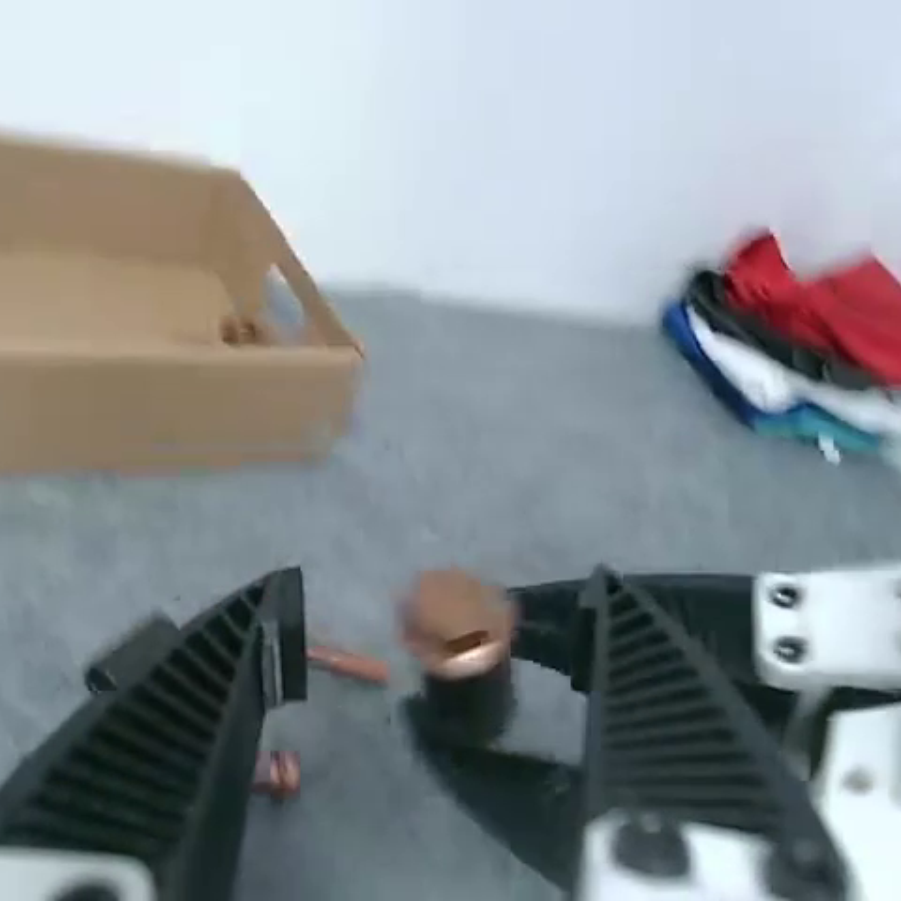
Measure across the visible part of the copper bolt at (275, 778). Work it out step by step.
True size ~ 1.5 cm
Edge pixels: (275, 751), (275, 798)
Size in the image = 798 - 751 = 47 px
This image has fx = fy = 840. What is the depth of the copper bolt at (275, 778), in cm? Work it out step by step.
Depth = focal length * true size / size in the image = 840 * 1.5 / 47 = 26.8 cm
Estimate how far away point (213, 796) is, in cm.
8.7
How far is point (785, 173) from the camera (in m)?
0.681
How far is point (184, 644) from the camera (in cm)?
11.1
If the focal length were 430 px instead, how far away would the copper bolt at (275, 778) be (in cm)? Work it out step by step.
Depth = focal length * true size / size in the image = 430 * 1.5 / 47 = 13.7 cm
